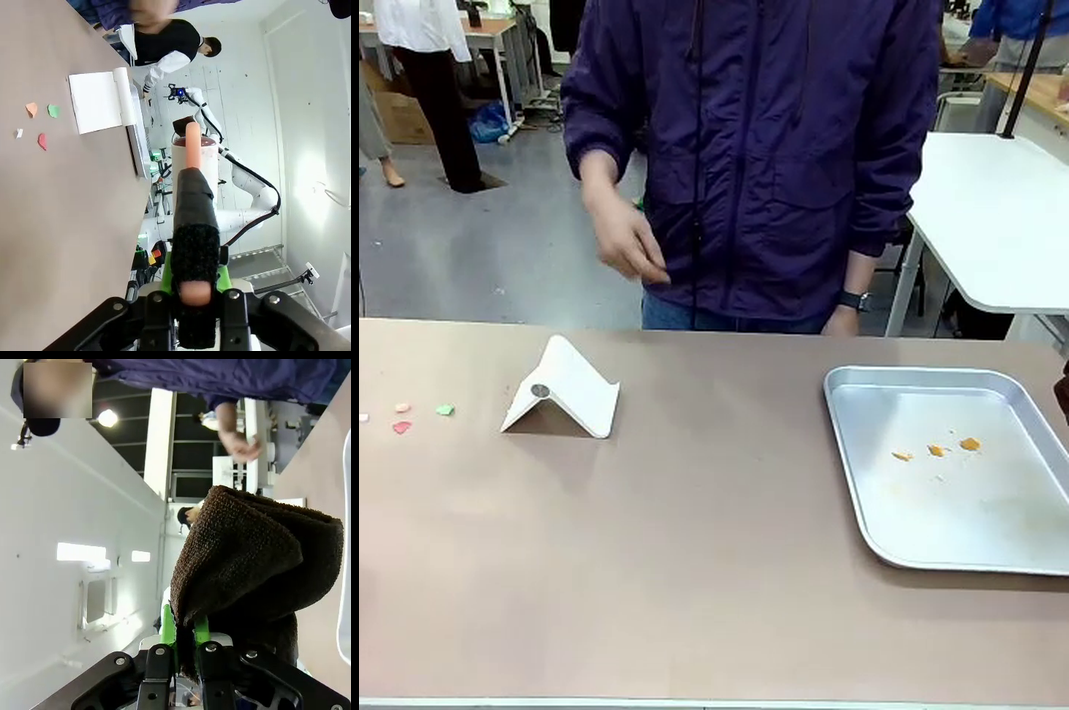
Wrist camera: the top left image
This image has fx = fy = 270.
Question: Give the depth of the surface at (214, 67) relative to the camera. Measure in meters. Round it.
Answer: 3.68 meters

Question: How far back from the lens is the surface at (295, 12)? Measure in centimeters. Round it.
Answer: 254 centimeters

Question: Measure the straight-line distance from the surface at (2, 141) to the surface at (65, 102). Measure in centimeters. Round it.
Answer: 19 centimeters

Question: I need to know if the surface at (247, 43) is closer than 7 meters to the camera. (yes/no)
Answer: Yes

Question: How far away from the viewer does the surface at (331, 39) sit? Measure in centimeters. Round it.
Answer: 207 centimeters

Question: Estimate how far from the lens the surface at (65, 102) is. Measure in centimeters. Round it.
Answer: 38 centimeters

